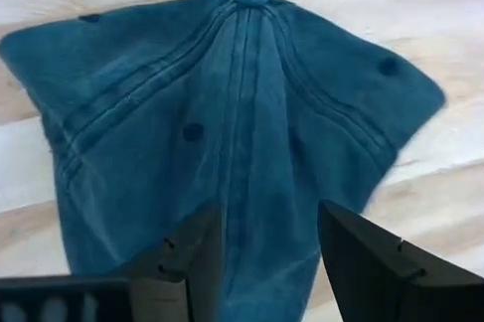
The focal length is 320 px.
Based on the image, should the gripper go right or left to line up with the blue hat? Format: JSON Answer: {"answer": "left"}
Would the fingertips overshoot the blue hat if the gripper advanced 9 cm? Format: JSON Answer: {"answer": true}
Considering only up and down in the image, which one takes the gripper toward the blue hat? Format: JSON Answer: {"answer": "up"}
